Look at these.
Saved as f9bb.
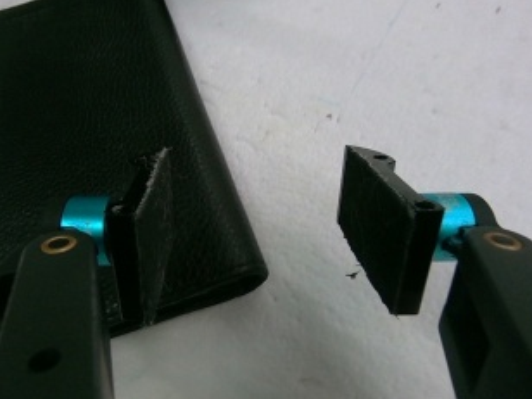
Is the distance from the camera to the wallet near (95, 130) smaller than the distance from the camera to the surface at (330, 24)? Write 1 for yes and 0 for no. 1
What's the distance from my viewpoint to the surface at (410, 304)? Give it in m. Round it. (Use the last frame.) Approximately 0.08 m.
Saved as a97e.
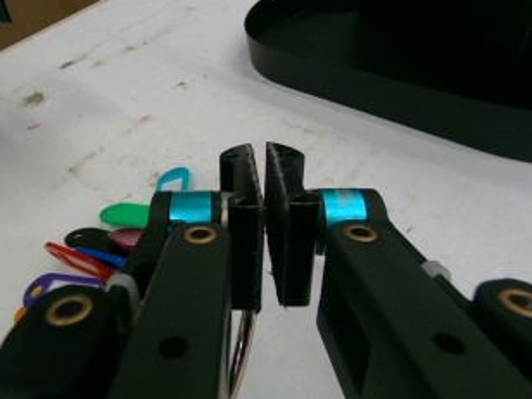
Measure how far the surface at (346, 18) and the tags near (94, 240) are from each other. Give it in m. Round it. Approximately 0.30 m.
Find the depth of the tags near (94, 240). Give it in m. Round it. Approximately 0.19 m.
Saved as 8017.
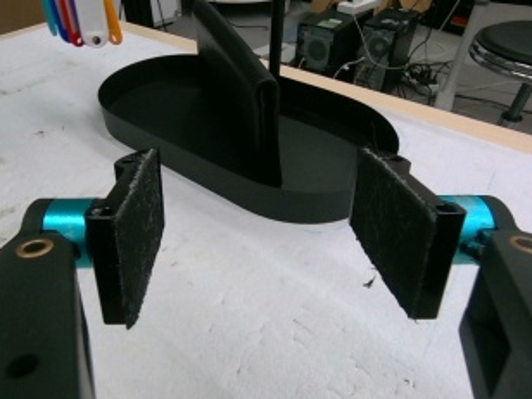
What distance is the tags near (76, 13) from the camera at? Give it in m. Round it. Approximately 0.27 m.
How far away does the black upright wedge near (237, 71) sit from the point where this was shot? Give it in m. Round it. Approximately 0.27 m.
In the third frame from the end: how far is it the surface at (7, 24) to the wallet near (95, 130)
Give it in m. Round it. Approximately 0.10 m.
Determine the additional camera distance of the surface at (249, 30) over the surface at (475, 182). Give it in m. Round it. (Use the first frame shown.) Approximately 0.05 m.
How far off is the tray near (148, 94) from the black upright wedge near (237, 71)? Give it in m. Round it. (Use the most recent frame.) Approximately 0.19 m.
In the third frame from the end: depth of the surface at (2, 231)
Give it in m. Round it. Approximately 0.12 m.
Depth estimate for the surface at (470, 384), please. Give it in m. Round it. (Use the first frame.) Approximately 0.07 m.
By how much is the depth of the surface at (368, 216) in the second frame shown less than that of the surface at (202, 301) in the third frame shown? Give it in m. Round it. 0.14 m.
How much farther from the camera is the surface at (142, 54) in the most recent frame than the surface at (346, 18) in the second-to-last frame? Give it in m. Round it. 0.15 m.
